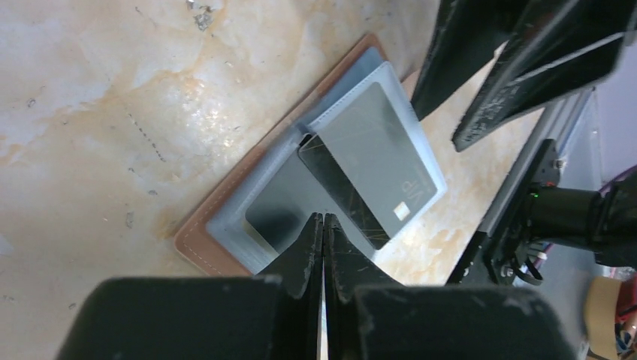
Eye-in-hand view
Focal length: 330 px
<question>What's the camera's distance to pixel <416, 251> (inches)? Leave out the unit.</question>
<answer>9.9</answer>
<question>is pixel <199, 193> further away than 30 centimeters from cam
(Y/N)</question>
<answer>N.</answer>
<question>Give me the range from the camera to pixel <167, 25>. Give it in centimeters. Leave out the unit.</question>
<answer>12.6</answer>
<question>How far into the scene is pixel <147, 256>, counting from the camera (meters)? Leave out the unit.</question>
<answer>0.130</answer>
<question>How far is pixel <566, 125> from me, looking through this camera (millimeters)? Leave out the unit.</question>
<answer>450</answer>
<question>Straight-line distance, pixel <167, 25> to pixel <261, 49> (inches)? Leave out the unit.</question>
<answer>1.6</answer>
